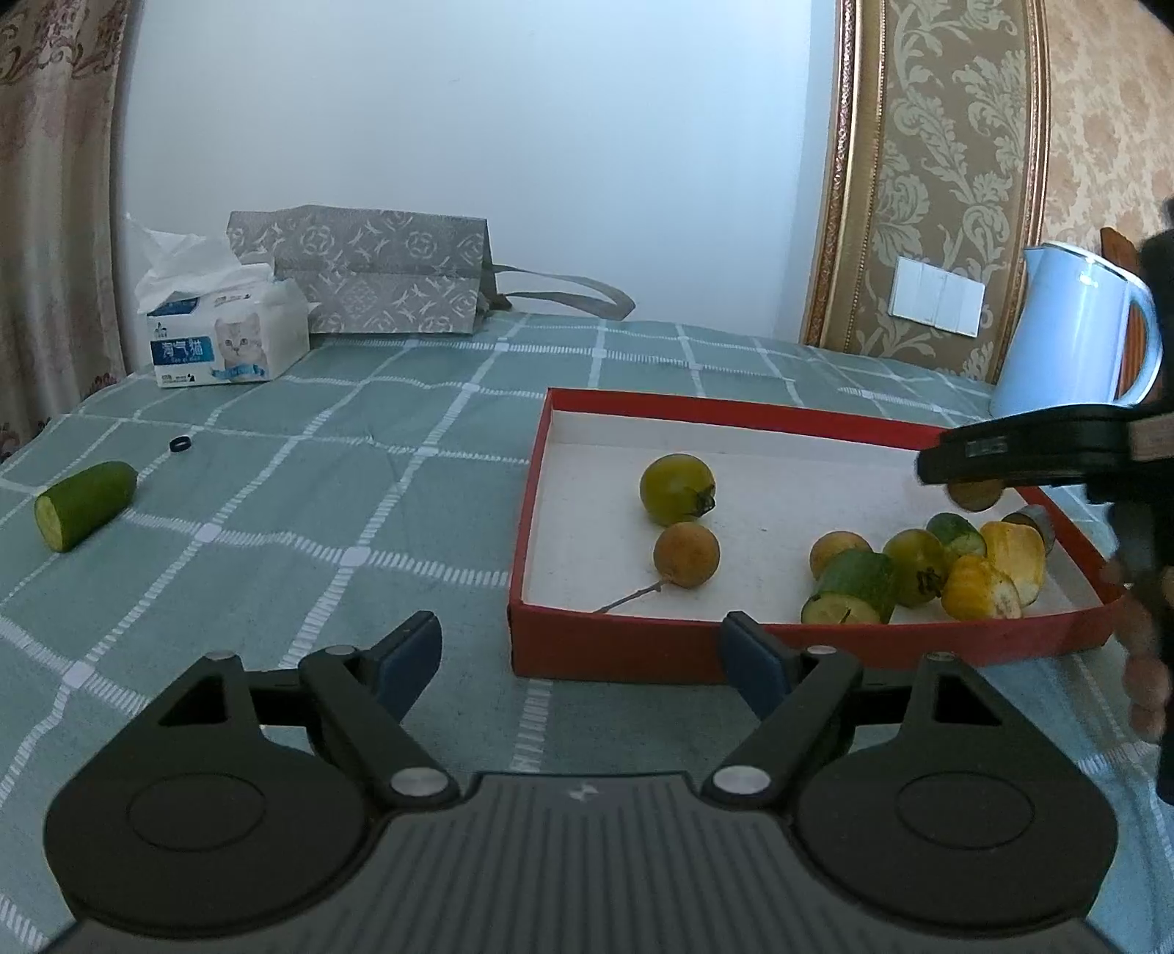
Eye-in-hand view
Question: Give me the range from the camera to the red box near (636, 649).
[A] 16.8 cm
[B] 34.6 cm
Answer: [A]

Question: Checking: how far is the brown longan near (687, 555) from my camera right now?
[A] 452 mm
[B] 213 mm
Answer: [B]

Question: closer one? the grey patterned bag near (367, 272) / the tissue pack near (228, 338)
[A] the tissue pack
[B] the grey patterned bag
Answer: [A]

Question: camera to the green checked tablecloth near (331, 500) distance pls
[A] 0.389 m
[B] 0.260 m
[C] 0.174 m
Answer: [B]

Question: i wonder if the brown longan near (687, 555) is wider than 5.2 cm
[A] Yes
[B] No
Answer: [B]

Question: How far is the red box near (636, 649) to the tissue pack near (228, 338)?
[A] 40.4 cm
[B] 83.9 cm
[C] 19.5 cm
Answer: [A]

